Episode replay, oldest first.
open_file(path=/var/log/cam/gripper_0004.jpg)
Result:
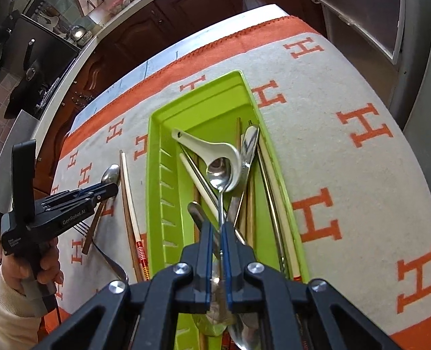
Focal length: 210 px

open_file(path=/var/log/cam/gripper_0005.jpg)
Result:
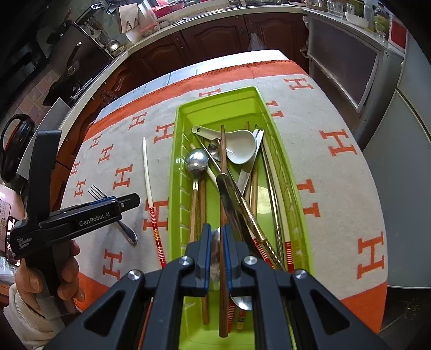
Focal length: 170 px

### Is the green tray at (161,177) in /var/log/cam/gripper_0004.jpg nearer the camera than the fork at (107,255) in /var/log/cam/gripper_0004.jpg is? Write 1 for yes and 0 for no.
1

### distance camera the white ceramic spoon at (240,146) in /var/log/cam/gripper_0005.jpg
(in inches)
It's roughly 7.4 inches from the lens.

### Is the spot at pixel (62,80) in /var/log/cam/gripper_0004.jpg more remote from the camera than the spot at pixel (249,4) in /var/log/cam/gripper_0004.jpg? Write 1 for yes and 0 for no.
0

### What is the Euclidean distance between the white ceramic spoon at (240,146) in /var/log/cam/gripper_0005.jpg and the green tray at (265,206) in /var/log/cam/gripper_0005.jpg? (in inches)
Estimated: 2.9 inches.

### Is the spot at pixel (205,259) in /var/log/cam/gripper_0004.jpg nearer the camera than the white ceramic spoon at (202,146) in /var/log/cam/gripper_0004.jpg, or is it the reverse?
Should be the spot at pixel (205,259) in /var/log/cam/gripper_0004.jpg.

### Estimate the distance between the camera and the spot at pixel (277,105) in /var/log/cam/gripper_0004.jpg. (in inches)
I'd say 8.3 inches.

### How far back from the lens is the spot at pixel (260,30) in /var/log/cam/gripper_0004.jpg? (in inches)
I'd say 11.2 inches.

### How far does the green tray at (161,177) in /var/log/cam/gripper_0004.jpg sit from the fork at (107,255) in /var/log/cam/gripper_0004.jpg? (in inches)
About 5.7 inches, straight-line.

